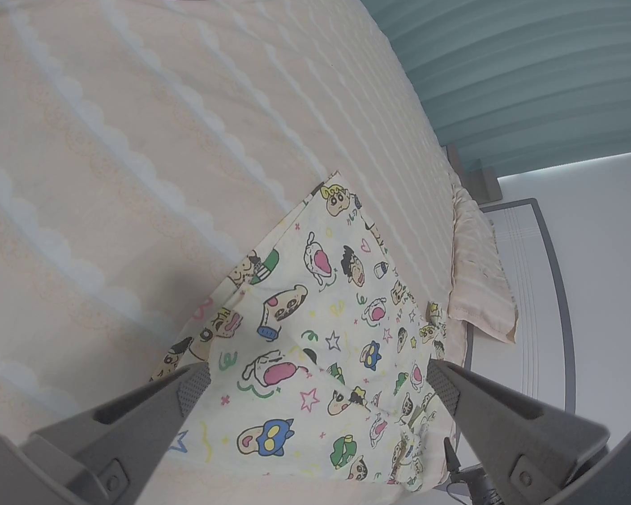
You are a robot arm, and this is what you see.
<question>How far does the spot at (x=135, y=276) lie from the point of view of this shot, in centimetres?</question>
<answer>12.7 centimetres.</answer>
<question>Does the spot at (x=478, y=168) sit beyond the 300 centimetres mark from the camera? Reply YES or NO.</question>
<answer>NO.</answer>
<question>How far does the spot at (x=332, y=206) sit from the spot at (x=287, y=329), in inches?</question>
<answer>6.0 inches.</answer>
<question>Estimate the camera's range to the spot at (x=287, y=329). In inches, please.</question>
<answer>8.0 inches.</answer>
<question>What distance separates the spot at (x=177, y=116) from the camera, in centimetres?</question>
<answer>15.5 centimetres.</answer>
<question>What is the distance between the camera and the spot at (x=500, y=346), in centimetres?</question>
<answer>76.0 centimetres.</answer>
